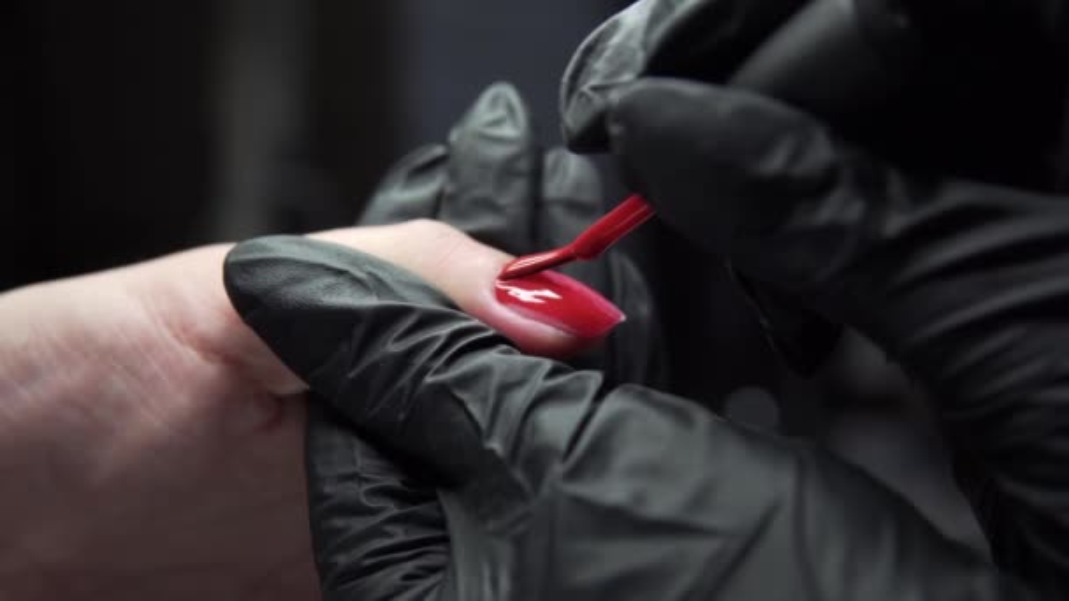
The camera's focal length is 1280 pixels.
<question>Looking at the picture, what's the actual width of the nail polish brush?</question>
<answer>3 millimetres</answer>
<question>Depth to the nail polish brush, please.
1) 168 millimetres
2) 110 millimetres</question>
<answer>1</answer>
